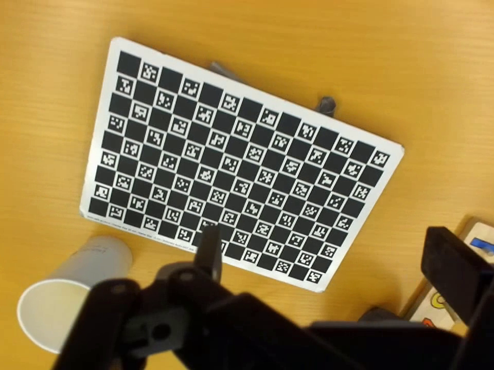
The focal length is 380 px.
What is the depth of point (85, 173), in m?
0.412
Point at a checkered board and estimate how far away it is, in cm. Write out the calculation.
Pixel: (213, 154)
Edge pixels: (95, 124), (362, 224)
Span in the image = sqrt((362 - 95)**2 + (224 - 124)**2) = 285 px
Real span ~ 29.8 cm
Distance from the camera = focal length * real span / span in the image = 380 * 29.8 / 285 = 39.7 cm
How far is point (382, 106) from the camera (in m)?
0.380
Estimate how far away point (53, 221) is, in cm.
43.4
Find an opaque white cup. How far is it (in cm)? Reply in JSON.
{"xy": [51, 301], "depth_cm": 38.0}
